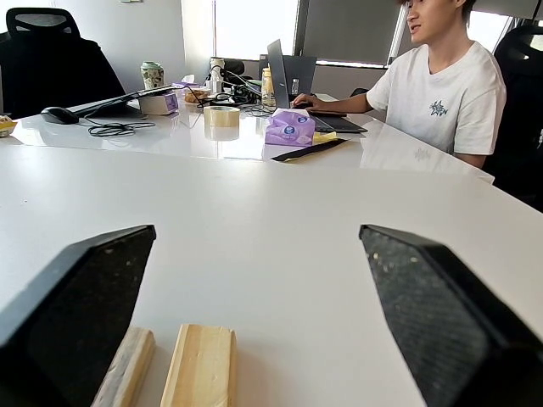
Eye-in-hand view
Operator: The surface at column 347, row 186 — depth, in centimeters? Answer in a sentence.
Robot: Measured from the camera, the surface at column 347, row 186 is 41.3 centimeters away.
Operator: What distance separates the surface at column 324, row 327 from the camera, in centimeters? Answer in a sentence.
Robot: The distance between the lens and the surface at column 324, row 327 is 18.6 centimeters.
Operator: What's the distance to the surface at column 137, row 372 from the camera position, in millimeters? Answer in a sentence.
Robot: The surface at column 137, row 372 appears at a camera distance of 141 millimeters.
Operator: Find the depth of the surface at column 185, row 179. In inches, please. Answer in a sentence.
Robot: The surface at column 185, row 179 has a depth from the camera of 15.8 inches.
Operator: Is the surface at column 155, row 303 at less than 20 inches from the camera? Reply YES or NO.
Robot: YES
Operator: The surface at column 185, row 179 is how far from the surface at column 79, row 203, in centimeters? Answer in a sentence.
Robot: The vector from the surface at column 79, row 203 to the surface at column 185, row 179 has a length of 13.9 centimeters.
